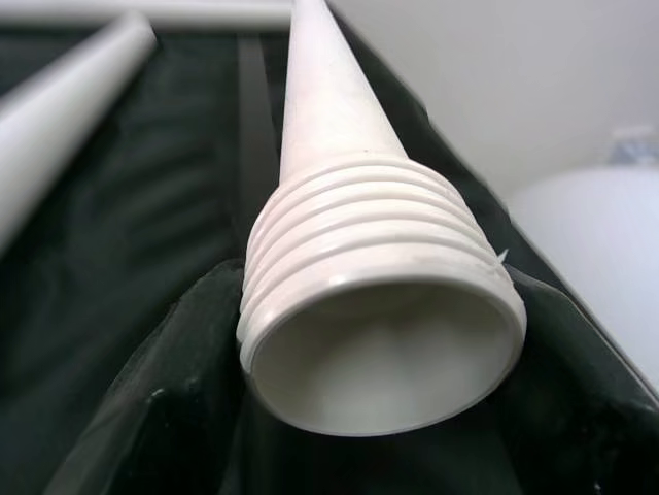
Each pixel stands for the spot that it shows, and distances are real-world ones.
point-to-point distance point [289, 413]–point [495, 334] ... 1.5 inches.
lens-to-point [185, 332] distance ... 2.5 inches.
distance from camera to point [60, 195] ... 8.1 inches.
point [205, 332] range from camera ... 2.5 inches.
